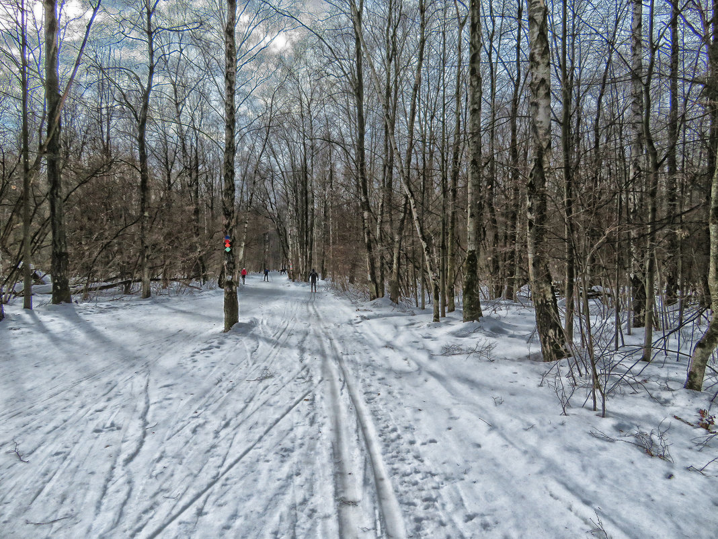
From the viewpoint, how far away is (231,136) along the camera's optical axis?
855cm

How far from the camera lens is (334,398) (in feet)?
15.0

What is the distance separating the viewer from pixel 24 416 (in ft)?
12.7

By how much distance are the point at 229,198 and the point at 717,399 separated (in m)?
9.04

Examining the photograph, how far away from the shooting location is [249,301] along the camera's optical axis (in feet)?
51.1

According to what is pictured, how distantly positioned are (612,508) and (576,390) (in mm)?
2090

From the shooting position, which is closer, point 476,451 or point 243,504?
point 243,504

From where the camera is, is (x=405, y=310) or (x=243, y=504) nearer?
(x=243, y=504)

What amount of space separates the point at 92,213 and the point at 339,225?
16.9 m

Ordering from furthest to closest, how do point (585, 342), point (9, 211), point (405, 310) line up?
point (9, 211) → point (405, 310) → point (585, 342)

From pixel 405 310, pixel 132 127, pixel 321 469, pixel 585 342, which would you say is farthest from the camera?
pixel 132 127

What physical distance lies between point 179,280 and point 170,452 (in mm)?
16614

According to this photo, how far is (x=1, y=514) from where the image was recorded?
2369 millimetres

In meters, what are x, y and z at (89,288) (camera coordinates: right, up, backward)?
(-11.15, -0.78, -14.02)

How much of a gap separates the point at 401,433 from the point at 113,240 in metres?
14.5

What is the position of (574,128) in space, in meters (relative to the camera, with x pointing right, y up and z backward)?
(9.69, 6.32, -15.26)

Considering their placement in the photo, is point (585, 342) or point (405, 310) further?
point (405, 310)

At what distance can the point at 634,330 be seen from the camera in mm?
7730

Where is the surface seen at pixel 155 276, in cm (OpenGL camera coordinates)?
(-1122, -41, -1872)

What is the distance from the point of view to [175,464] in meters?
3.01

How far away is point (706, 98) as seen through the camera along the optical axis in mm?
4789

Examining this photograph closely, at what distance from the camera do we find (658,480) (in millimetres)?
2641

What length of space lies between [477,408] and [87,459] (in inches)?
158
